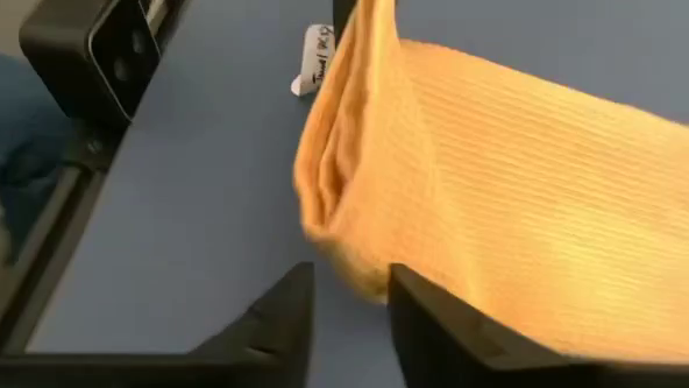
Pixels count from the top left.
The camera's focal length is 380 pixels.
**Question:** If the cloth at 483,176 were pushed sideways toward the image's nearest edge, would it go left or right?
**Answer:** Right

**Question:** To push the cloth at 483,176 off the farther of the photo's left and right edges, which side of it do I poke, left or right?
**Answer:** Right

